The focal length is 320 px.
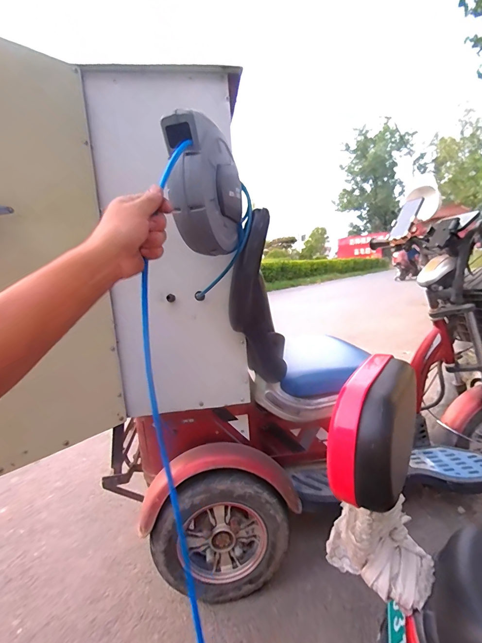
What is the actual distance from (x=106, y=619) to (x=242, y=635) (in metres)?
0.34

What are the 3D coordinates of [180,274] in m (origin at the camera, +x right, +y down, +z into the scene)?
(-0.135, -0.104, 0.710)

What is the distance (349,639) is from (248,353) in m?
0.65

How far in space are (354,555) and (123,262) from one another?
38.9 centimetres

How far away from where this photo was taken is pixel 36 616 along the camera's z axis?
820mm

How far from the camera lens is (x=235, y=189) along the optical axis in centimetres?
56.3

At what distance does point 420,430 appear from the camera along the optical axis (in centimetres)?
109.1

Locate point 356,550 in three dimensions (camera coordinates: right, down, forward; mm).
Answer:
(114, 224, 313)

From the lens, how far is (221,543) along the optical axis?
2.541ft

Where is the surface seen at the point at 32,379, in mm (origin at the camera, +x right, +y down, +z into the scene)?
(-381, 106, 584)

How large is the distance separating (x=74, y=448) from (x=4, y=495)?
12.13 inches

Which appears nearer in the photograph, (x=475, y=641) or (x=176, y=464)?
(x=475, y=641)

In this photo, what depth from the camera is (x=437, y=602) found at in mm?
285

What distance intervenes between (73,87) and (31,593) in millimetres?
1259

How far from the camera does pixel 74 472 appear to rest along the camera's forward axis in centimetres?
143.0

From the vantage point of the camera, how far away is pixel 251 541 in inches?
31.97

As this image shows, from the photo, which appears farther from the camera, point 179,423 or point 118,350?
point 179,423

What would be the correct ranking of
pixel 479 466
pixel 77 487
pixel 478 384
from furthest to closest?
pixel 77 487, pixel 478 384, pixel 479 466

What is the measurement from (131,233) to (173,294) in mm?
366

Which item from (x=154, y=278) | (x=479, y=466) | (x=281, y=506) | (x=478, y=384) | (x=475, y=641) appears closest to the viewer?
(x=475, y=641)

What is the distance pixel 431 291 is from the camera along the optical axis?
1.05 meters

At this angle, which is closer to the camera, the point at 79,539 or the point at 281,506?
the point at 281,506

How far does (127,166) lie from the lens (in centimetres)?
76.8
